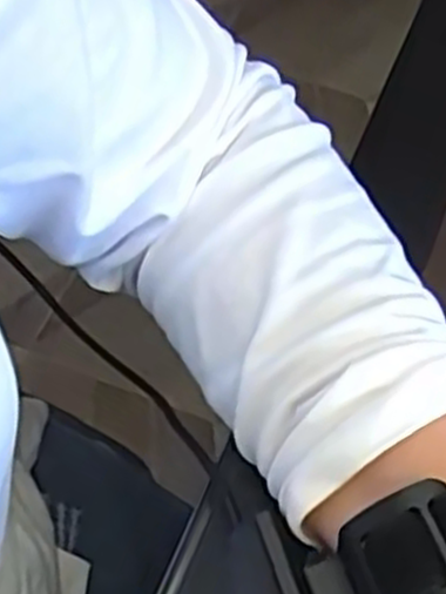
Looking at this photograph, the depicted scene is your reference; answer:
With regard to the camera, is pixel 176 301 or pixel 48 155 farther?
pixel 176 301

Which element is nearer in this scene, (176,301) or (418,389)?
(418,389)

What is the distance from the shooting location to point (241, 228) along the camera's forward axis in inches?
11.70

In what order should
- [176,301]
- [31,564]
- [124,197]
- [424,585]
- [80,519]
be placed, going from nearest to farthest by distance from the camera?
1. [424,585]
2. [124,197]
3. [176,301]
4. [31,564]
5. [80,519]

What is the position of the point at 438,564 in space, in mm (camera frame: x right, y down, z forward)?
(55, 69, 228)

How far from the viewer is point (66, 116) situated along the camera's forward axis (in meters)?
0.26

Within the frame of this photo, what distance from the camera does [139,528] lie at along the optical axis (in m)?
0.56

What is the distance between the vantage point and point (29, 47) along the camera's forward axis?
0.24 metres

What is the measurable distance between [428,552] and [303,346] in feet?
0.25

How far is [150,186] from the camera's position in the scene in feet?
0.98

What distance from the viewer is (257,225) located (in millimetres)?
295

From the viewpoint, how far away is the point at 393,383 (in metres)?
0.26

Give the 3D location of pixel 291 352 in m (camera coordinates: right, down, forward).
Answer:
(0.021, 0.017, 0.280)

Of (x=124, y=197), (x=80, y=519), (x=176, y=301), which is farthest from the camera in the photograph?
(x=80, y=519)

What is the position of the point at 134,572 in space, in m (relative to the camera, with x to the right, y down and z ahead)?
(-0.053, 0.168, 0.556)

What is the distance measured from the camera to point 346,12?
1580 millimetres

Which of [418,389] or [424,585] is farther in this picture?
[418,389]

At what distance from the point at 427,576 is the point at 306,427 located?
5.9cm

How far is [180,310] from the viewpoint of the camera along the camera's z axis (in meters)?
0.32

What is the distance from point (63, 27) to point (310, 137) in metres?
0.10

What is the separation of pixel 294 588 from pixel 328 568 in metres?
0.01
